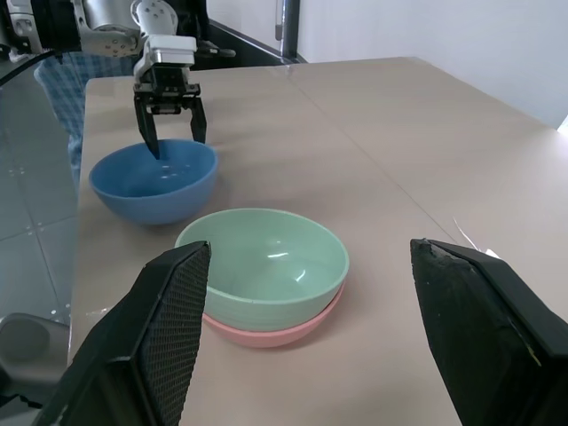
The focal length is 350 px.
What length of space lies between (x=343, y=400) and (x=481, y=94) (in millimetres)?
730

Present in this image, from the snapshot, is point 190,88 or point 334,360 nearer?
point 334,360

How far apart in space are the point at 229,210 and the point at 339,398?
0.567ft

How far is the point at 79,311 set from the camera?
302 mm

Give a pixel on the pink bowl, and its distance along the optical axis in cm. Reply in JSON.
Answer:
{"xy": [267, 336], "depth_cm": 24.1}

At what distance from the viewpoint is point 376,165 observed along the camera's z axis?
0.497 metres

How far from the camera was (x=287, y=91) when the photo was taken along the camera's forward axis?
2.260ft

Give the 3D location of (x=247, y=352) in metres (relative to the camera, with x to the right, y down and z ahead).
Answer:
(-0.025, 0.109, 0.272)

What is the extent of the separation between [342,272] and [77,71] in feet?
3.024

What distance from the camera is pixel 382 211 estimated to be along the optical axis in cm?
42.0

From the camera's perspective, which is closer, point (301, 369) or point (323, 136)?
point (301, 369)

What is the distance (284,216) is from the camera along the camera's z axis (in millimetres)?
326

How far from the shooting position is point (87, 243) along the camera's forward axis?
36.2cm

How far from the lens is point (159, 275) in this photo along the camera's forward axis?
0.242 ft

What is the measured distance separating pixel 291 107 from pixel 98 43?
33.4 centimetres

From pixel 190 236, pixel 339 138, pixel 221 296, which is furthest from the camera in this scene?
pixel 339 138

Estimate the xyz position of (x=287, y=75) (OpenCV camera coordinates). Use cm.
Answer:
(1.8, -29.8, 75.9)

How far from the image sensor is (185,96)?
41.4 centimetres
